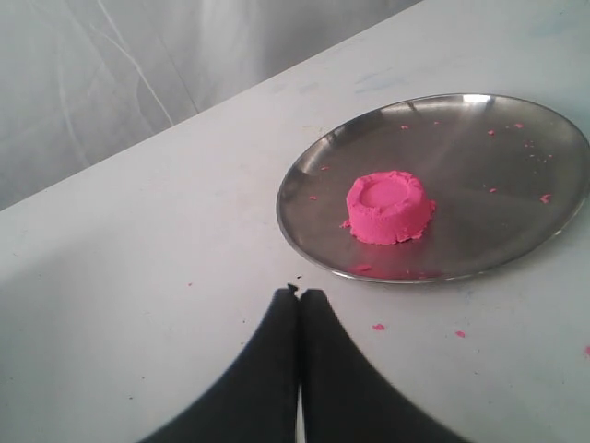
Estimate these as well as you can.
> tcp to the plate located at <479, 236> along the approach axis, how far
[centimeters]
around 20.0 centimeters
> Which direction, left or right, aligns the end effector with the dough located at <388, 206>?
right
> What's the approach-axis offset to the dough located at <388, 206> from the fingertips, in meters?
around 0.224 meters
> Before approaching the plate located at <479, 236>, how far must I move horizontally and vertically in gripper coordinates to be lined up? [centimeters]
right: 13.3 centimeters; down: 6.9 centimeters
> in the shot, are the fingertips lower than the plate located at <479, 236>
yes
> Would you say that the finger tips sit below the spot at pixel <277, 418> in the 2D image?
no
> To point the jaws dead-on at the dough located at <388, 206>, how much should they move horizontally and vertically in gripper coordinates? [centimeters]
right: 7.1 centimeters; down: 5.4 centimeters
